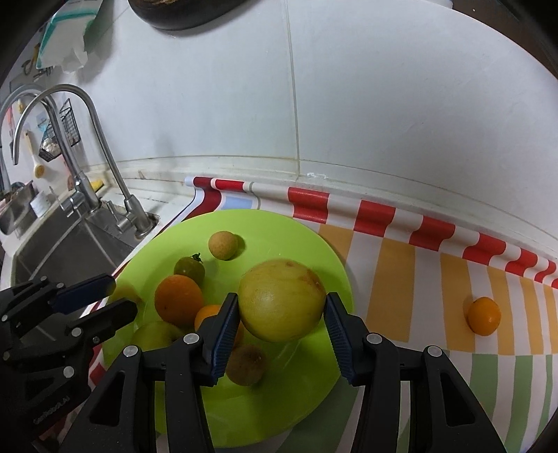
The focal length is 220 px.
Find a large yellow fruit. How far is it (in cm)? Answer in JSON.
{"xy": [281, 298], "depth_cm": 10.0}
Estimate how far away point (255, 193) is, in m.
0.24
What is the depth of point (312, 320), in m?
0.11
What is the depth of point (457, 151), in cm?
13.6
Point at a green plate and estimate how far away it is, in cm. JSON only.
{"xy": [243, 415], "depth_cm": 9.6}
